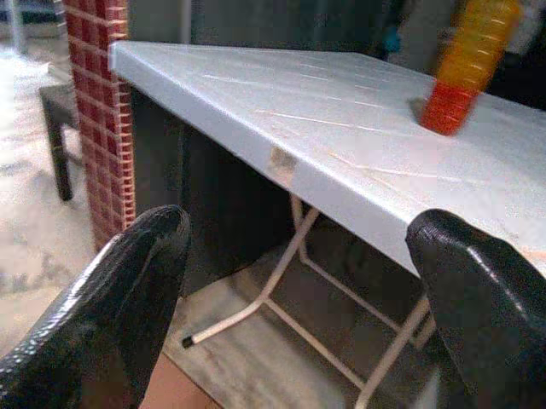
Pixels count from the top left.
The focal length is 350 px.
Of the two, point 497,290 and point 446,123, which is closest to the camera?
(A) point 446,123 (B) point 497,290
B
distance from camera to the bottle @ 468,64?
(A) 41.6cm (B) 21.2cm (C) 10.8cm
A
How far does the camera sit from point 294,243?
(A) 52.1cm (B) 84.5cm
B
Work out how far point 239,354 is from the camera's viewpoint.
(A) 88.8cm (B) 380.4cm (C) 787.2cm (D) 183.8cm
A
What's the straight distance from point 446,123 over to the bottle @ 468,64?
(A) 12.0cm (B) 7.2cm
B
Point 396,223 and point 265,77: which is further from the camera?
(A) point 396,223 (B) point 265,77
B
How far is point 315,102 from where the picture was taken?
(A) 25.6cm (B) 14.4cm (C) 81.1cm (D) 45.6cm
D
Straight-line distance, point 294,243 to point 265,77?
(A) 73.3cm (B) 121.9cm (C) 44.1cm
C
